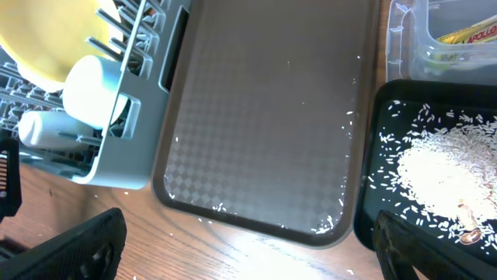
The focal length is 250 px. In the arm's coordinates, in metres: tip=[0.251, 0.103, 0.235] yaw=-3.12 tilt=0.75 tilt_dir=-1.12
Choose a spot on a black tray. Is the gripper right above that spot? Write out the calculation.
Black tray: at (388, 194)
Where the gripper would land: (316, 209)
Gap right in the image: about 0.082 m
Gap up in the image: about 0.018 m
Image right, in the arm's axes = (cos(yaw), sin(yaw)) = (cos(-3.12), sin(-3.12)) = (-1.000, -0.022)
Image up, in the arm's axes = (-sin(yaw), cos(yaw)) = (0.022, -1.000)
Move = gap right * image right + gap up * image up = 0.082 * (-1.000, -0.022) + 0.018 * (0.022, -1.000) = (-0.082, -0.020) m
Goal = tip + move = (0.251, 0.103) + (-0.082, -0.020) = (0.169, 0.083) m
Distance to move = sqrt((-0.082)^2 + (-0.020)^2) = 0.084 m
Lined up (within 0.02 m)? 0.084 >= 0.02, so no
